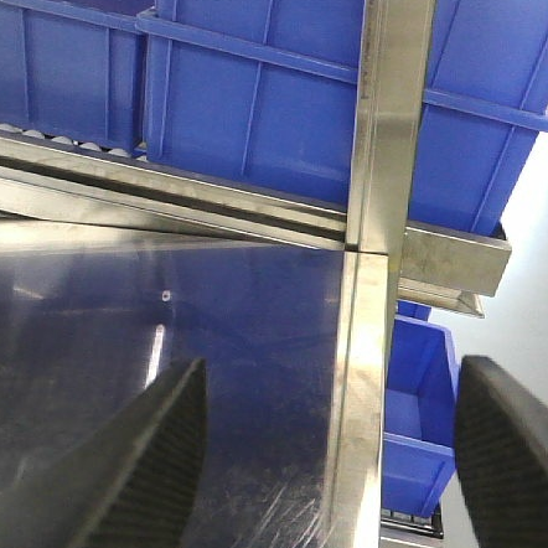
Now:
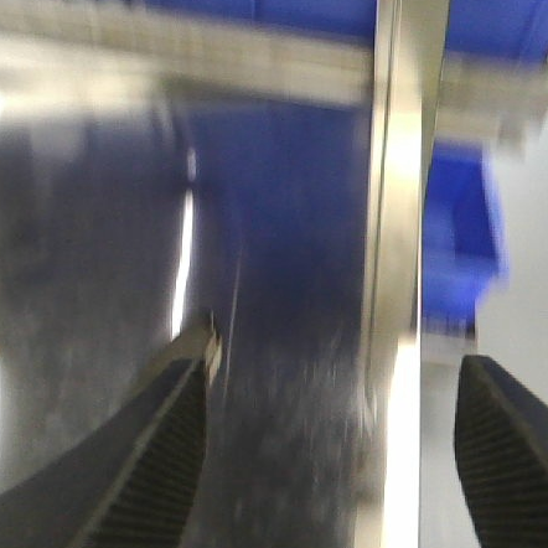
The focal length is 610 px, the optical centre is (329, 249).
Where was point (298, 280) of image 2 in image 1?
[266, 406]
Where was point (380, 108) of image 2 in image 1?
[350, 262]
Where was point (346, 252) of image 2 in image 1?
[314, 383]
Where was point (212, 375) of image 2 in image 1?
hidden
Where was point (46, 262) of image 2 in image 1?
[18, 375]
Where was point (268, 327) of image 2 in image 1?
[233, 449]
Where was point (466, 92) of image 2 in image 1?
[428, 256]
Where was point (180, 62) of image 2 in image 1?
[171, 211]
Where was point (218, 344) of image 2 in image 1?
hidden
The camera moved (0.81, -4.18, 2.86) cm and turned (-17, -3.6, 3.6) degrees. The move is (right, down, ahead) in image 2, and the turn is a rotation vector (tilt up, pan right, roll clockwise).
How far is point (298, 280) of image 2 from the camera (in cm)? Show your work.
Match in image 1: (266, 406)
Lens distortion: small
Without the rotation = (266, 406) rotated by (17, 3.6, -3.6) degrees = (310, 224)
Disparity in y = 224 − 280 = -56 px
Pixels from centre = 224 − 249 = -25 px
Depth = (focal length × move down − pixels from centre × move ahead) / disparity = (610 × (-4.18) − (-25) × 2.86) / (-56) = (-2549.8 − (-71.5)) / (-56) = -2478.3 / (-56) = 44.3 cm
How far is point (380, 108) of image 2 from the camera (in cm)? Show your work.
Match in image 1: (350, 262)
Lens distortion: small
Without the rotation = (350, 262) rotated by (17, 3.6, -3.6) degrees = (385, 74)
Disparity in y = 74 − 108 = -34 px
Pixels from centre = 74 − 249 = -175 px
Depth = (focal length × move down − pixels from centre × move ahead) / disparity = (610 × (-4.18) − (-175) × 2.86) / (-34) = (-2549.8 − (-500.5)) / (-34) = -2049.3 / (-34) = 60.3 cm
